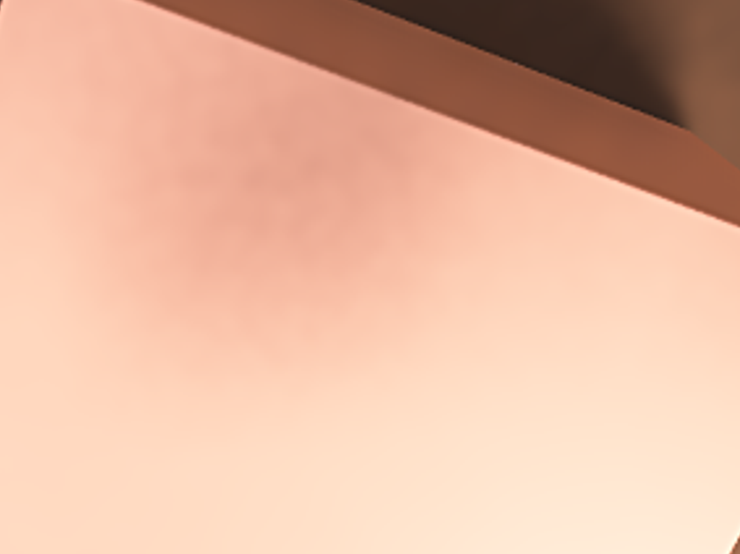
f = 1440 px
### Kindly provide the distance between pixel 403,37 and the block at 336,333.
Approximately 1.7 inches.

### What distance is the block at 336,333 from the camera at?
Approximately 4.6 inches.

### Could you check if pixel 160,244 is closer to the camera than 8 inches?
Yes.

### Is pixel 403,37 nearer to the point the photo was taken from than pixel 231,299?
No.

